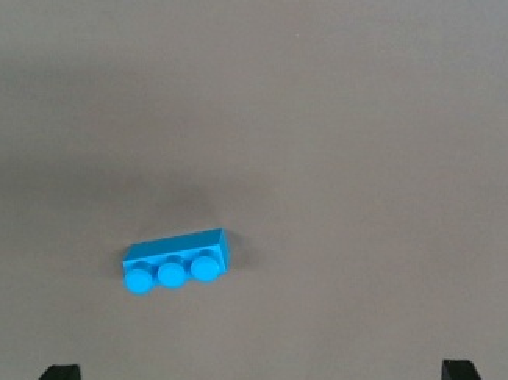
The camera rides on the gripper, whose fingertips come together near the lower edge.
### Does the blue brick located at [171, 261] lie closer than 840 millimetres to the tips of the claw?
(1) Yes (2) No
(1)

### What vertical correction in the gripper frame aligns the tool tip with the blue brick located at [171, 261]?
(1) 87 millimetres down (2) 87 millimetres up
(1)

